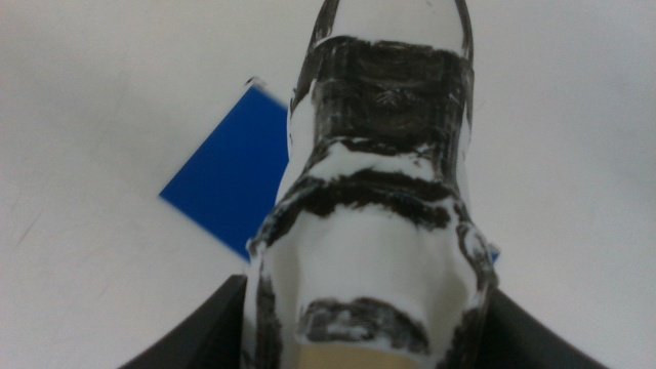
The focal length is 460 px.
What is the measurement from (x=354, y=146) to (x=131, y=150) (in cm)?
23.3

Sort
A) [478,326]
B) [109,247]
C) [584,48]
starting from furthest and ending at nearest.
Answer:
[584,48] > [109,247] > [478,326]

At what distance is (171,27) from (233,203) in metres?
0.128

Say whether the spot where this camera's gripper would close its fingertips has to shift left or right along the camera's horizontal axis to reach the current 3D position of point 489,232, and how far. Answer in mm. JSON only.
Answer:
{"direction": "right", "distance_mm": 95}

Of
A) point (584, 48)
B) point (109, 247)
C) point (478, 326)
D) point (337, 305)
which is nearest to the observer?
point (337, 305)

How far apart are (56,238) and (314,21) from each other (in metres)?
0.214

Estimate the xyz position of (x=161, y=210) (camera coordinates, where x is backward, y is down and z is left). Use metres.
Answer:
(-0.281, 0.014, 0.097)

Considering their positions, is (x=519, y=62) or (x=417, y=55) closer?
(x=417, y=55)

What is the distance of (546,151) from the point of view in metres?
0.294

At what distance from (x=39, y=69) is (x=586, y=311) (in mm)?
369

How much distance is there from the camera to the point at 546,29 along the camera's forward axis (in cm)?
31.5

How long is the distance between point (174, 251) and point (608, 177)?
271mm

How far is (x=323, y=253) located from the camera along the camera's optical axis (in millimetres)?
82

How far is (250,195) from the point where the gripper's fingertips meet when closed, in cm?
17.6

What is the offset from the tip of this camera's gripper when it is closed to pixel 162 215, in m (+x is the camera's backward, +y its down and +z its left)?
(-0.162, -0.015, 0.103)

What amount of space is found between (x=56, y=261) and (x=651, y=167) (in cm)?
36.9

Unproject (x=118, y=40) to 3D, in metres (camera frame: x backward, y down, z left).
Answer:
(-0.306, -0.096, 0.133)

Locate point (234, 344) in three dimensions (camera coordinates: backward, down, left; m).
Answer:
(-0.095, 0.032, 0.018)

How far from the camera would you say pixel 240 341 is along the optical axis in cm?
9.9

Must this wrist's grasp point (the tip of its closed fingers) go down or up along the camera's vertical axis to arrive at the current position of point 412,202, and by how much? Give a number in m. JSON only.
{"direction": "up", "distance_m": 0.029}

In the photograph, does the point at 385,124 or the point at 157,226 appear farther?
the point at 157,226

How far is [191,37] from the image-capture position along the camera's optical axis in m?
0.309

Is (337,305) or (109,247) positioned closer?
(337,305)

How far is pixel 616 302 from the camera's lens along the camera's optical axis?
10.77 inches

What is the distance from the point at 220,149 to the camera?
29.1 cm

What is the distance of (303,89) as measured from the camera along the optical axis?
0.358 feet

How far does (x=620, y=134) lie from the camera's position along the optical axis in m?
0.298
